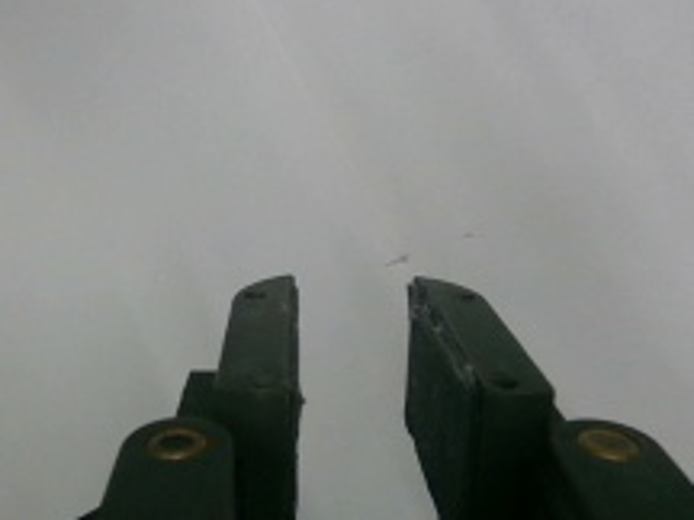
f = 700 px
pixel (637, 146) camera depth ... 18 centimeters
estimated depth of pixel (40, 505) ... 16 centimeters
sensor-to-pixel (268, 17) distance ... 19 centimeters
distance from pixel (380, 280) to pixel (101, 20) ... 10 centimeters
Distance (pixel (268, 17), pixel (390, 489)) ... 13 centimeters
pixel (345, 300) depth value ... 17 centimeters
